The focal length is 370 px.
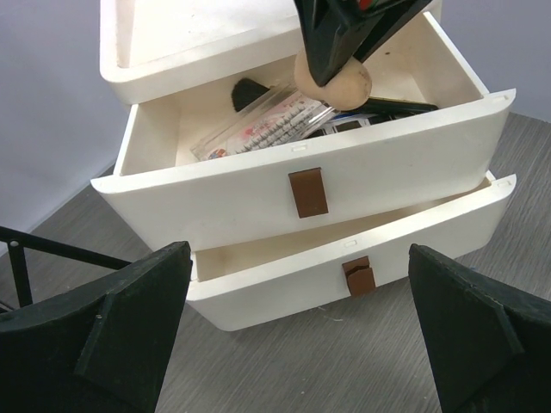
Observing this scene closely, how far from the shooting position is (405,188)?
0.809ft

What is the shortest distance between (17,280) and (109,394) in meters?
0.359

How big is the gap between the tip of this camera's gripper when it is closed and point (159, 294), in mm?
55

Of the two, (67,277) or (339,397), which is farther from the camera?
(67,277)

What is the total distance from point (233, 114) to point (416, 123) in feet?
0.607

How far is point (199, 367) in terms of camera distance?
38.9 cm

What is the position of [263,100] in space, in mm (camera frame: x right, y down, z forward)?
(-10, -95, 333)

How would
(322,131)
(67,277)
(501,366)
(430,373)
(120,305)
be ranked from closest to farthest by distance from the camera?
(501,366) < (120,305) < (322,131) < (430,373) < (67,277)

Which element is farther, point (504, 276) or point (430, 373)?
point (504, 276)

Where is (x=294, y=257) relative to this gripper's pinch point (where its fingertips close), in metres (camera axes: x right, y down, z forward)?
(0.005, 0.019, 0.123)

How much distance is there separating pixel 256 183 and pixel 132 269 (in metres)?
0.126

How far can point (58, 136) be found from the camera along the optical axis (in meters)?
0.593

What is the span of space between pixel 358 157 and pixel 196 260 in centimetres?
14.6

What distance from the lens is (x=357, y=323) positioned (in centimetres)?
37.3

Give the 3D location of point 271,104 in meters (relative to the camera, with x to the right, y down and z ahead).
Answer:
(-0.003, -0.090, 0.329)

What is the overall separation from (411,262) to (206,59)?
0.208 m

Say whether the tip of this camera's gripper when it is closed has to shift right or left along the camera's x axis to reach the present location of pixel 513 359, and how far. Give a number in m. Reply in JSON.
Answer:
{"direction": "right", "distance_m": 0.039}

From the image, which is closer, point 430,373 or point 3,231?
point 430,373

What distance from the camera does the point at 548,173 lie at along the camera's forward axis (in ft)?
1.376

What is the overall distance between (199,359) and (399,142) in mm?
308

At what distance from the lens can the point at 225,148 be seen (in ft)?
1.061

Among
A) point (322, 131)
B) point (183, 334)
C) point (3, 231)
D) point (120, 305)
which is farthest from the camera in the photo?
point (183, 334)

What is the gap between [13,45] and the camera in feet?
1.681

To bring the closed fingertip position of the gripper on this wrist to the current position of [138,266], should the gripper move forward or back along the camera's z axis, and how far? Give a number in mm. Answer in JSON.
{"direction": "back", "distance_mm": 31}

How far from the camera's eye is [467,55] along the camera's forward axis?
1.713ft

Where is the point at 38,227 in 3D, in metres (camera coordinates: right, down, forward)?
(-0.356, 0.032, 0.585)

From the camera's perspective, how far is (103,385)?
0.089 m
